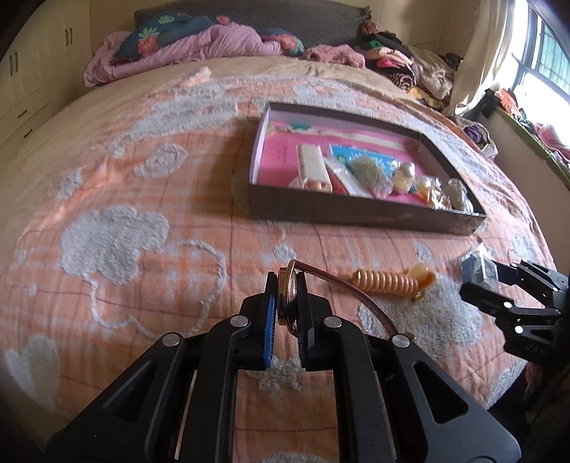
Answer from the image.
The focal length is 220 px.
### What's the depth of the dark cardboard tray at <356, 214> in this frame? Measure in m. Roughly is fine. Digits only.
0.19

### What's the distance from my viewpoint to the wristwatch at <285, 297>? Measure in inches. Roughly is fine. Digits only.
4

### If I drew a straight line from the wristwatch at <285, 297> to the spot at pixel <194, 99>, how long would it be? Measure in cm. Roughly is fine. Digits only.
49

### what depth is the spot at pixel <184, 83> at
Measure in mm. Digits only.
481

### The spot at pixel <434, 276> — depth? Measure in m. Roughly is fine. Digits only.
0.16

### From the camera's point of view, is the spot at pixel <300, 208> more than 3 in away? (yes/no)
Yes.

